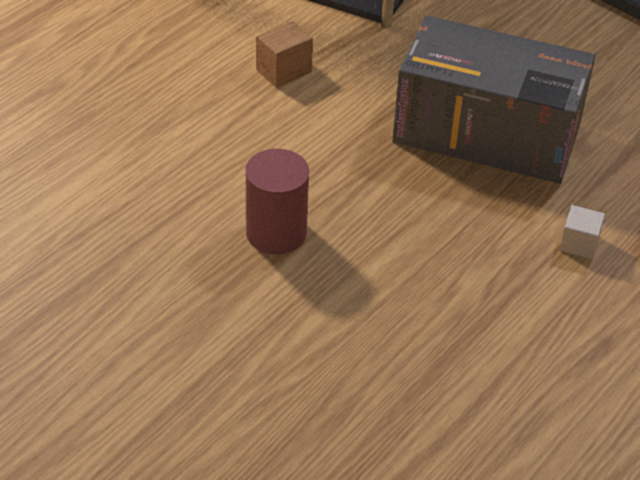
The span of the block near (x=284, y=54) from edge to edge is 1.9 inches.
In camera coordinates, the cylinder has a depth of 35.9 inches.
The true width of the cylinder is 1.6 inches.
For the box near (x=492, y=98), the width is 5.3 inches.
